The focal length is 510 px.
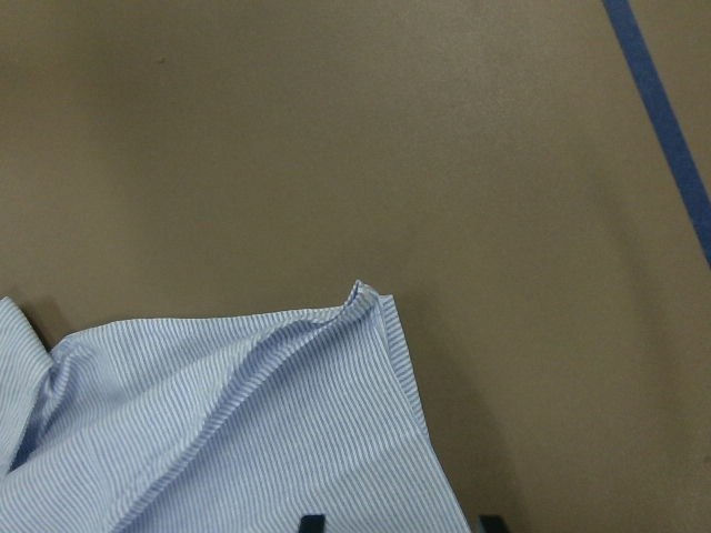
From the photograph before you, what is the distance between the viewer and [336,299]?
25.3 centimetres

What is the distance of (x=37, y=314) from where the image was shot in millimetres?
282

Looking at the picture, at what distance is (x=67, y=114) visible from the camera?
0.930ft

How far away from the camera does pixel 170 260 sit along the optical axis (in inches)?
10.59

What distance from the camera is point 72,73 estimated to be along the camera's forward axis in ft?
0.93

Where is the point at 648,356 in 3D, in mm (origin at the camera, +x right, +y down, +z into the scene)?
(128, 40, 225)

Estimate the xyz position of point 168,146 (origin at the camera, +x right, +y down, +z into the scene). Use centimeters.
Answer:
(-10.0, -6.3, 27.2)

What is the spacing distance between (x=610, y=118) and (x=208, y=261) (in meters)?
0.20

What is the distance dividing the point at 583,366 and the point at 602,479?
0.05 meters

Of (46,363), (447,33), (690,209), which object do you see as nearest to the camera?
(690,209)

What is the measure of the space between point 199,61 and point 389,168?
0.12 meters

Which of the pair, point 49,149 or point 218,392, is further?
point 49,149

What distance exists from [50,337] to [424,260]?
0.21 m

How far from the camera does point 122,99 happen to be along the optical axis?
0.28 meters

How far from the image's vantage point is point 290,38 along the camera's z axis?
261mm

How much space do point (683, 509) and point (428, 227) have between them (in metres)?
0.17

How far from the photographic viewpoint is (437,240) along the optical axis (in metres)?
0.24

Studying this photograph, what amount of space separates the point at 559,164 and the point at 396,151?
0.08 metres

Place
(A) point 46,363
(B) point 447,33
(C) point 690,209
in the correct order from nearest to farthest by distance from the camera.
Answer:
(C) point 690,209 → (B) point 447,33 → (A) point 46,363

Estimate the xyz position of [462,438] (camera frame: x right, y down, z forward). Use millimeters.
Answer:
(49, 81, 239)

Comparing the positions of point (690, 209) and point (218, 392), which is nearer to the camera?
point (690, 209)

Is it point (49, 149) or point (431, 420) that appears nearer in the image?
point (431, 420)

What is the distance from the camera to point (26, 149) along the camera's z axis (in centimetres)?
28.7
